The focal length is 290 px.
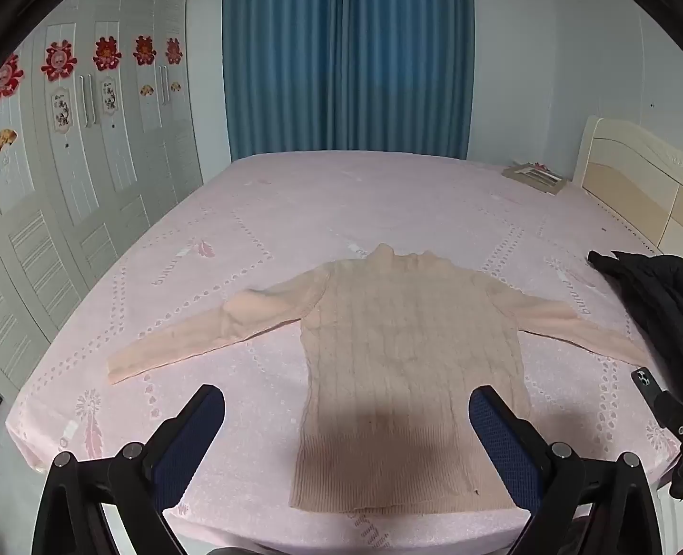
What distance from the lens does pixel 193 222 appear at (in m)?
0.874

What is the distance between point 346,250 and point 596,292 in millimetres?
686

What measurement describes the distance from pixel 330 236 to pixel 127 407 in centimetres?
59.6

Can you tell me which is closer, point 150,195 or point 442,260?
point 442,260

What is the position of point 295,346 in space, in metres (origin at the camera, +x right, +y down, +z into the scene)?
(-0.074, 0.108, 0.452)

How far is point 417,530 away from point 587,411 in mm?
332

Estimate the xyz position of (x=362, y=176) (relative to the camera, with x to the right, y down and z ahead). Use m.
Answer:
(0.086, -0.426, 1.181)

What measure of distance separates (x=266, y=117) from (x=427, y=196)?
5.525 feet

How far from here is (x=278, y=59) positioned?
1.740 meters

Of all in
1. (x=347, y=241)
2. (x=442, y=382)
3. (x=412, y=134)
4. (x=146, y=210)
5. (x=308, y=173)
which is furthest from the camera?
(x=412, y=134)

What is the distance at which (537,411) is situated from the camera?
1.076ft

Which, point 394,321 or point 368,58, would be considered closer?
point 394,321

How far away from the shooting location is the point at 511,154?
6.624ft

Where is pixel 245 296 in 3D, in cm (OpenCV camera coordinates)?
(-18.1, 3.4, 53.2)

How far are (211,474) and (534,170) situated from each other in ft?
7.106

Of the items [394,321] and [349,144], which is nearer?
[394,321]

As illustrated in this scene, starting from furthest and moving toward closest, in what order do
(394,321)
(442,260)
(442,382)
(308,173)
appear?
1. (308,173)
2. (442,260)
3. (394,321)
4. (442,382)

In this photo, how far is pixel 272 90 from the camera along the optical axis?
1890mm

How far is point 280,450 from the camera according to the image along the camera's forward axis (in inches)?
12.12

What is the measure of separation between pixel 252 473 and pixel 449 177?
1.343m

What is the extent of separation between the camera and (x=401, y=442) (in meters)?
0.311

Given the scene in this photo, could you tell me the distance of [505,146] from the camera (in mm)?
1993

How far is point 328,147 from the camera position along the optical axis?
84.94 inches
